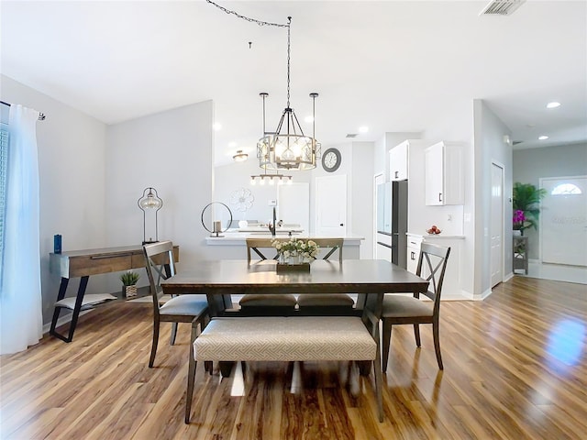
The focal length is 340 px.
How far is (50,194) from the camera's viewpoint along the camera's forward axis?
11.5 ft

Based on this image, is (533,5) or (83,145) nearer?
(533,5)

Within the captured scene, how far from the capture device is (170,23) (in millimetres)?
2738

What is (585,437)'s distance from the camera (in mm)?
1817

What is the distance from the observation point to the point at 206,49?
10.6 ft

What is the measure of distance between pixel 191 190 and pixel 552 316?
469 cm

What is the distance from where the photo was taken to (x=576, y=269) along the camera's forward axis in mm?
7246

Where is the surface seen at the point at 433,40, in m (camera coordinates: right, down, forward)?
(1.29, -1.66, 3.16)

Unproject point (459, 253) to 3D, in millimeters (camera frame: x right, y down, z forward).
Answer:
(2374, 477, 4883)

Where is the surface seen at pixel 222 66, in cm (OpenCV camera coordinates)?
(-75, -162, 361)

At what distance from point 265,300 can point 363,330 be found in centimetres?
101

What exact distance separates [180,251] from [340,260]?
7.72 feet

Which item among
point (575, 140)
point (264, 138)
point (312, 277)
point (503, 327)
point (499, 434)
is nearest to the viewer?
point (499, 434)

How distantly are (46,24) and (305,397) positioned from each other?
3.18m

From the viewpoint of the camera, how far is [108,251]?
361 centimetres

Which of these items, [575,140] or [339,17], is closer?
[339,17]

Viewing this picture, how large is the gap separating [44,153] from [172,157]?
150cm

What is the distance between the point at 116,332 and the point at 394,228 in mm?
4136

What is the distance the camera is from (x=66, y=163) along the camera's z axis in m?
3.74

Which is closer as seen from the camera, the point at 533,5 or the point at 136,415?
the point at 136,415

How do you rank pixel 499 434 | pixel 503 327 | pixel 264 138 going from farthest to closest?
pixel 503 327, pixel 264 138, pixel 499 434

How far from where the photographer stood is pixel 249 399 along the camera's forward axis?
219 centimetres

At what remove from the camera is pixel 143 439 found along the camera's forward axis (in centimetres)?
179
